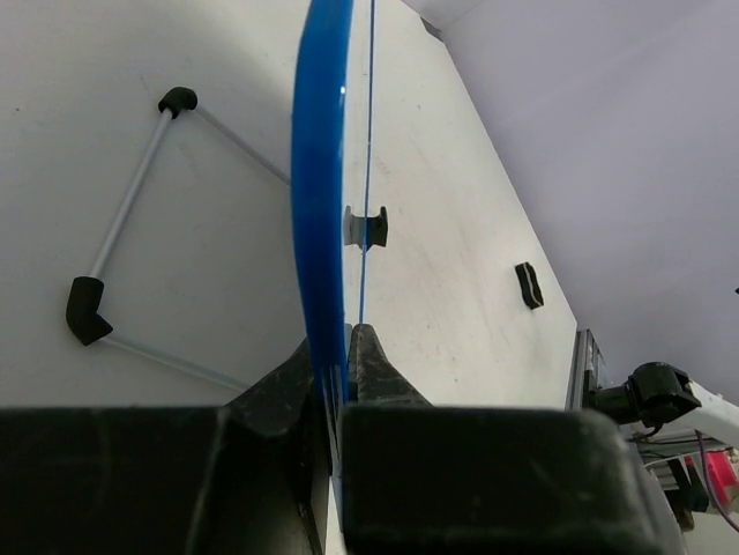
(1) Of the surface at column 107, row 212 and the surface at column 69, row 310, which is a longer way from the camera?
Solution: Probably the surface at column 107, row 212.
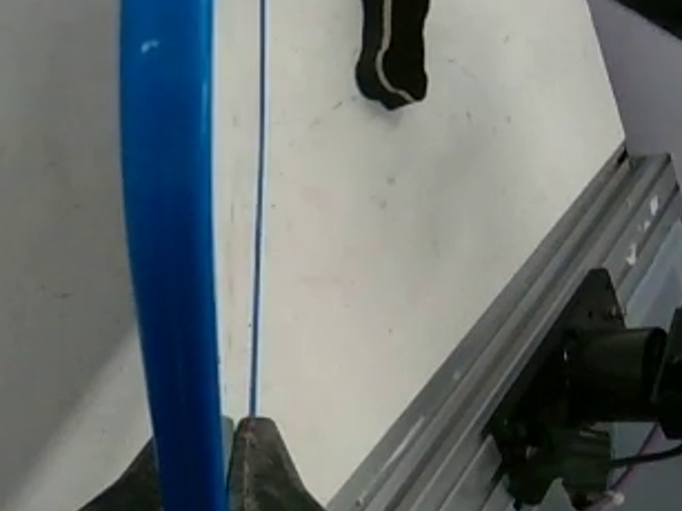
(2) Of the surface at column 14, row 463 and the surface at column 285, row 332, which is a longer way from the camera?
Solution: Probably the surface at column 285, row 332.
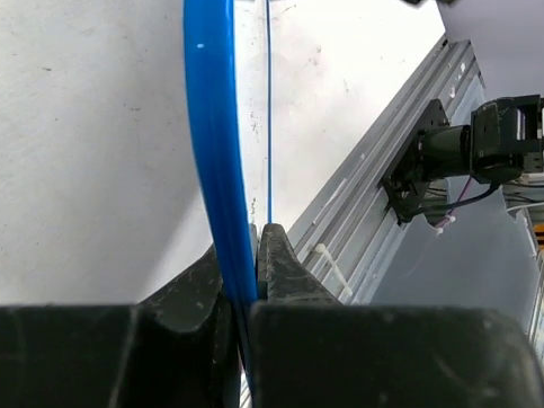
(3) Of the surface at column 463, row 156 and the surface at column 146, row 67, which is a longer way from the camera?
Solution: Probably the surface at column 463, row 156.
